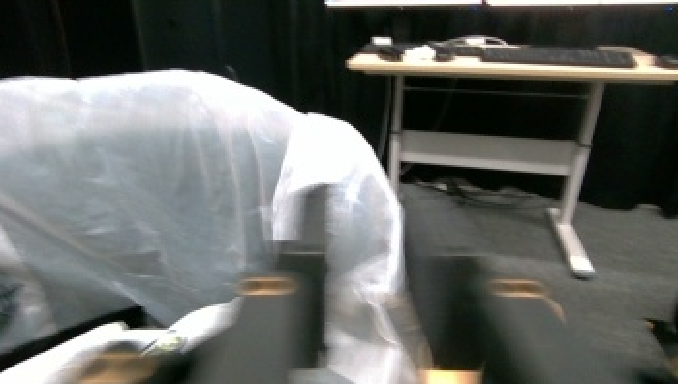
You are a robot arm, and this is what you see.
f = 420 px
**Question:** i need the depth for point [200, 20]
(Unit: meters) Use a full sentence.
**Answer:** From where the picture was taken, point [200, 20] is about 1.429 meters away.

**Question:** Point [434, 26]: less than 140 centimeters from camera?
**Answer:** Nope.

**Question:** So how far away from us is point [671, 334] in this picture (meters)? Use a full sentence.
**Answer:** The range from the camera to point [671, 334] is 1.217 meters.

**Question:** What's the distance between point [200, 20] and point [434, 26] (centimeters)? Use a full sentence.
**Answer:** The actual distance between point [200, 20] and point [434, 26] is close to 96.5 centimeters.

